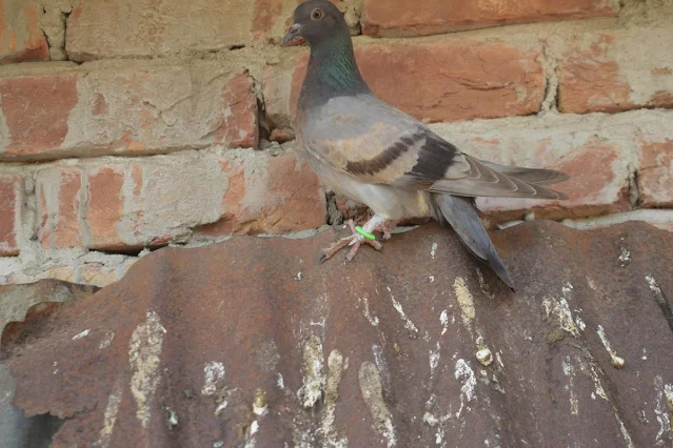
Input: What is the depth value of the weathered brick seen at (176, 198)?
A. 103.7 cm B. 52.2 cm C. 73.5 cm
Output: A
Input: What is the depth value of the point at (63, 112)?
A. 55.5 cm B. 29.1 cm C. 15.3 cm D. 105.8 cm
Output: D
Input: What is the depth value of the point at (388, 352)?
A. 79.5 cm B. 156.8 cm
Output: A
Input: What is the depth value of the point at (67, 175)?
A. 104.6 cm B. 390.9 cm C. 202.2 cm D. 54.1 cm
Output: A
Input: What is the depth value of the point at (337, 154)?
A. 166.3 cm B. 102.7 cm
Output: B
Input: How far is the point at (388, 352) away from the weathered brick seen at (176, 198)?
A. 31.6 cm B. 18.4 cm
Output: A
